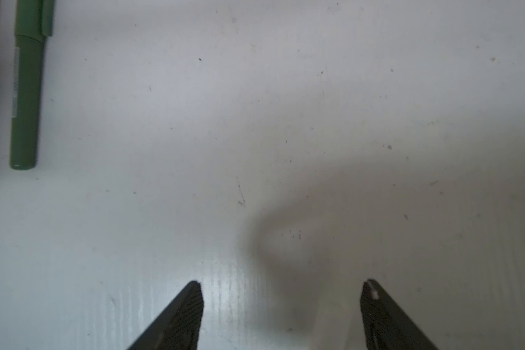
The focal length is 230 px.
Tell me which way, left or right, the TCP should go for the dark green pen.
A: right B: left
Answer: B: left
Along the gripper's forward direction, how far do the fingertips have left to the dark green pen?
A: 22 centimetres B: 12 centimetres
Answer: B: 12 centimetres
